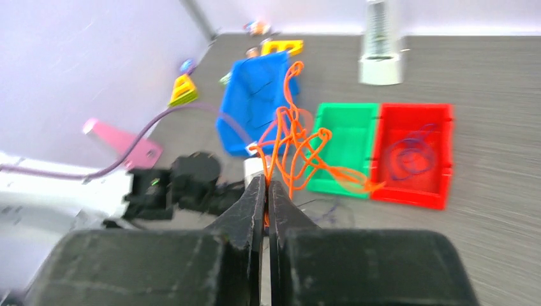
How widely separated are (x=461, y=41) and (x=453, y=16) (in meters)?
0.062

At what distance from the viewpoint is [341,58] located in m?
0.733

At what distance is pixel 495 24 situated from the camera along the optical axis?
59.6 centimetres

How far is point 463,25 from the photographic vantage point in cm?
62.6

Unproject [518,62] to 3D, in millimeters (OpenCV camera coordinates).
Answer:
(495, -183, 548)

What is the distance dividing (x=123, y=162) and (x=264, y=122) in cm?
39.6

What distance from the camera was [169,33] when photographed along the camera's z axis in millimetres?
934

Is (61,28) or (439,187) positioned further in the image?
(61,28)

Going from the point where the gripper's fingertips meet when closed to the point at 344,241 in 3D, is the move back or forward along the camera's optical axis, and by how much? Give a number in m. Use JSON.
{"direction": "back", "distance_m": 0.116}

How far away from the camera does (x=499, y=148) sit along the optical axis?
1.595 feet

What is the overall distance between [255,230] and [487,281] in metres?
0.491

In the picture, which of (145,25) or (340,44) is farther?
(145,25)

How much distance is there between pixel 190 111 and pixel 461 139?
71.3 centimetres

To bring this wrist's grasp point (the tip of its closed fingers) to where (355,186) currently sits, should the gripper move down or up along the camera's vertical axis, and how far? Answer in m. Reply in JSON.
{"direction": "down", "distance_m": 0.043}

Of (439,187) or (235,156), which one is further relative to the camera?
(235,156)

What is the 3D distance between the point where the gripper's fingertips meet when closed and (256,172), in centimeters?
30.1

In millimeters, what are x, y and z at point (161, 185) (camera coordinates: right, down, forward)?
(-175, 49, 434)

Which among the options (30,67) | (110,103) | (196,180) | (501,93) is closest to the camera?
(196,180)

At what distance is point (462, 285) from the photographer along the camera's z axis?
31 millimetres

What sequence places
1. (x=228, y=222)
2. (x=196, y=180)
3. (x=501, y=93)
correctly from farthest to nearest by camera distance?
(x=501, y=93) → (x=196, y=180) → (x=228, y=222)

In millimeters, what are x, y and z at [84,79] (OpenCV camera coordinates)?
(-517, -206, 753)

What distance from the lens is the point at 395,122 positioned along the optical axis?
550 mm

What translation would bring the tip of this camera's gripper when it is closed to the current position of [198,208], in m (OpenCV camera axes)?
(-0.118, 0.073, 0.307)

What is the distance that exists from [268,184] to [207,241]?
0.104 m

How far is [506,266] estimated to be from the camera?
1.336 ft

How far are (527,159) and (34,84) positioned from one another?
3.436 feet

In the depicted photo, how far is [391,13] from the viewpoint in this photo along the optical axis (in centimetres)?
52.5
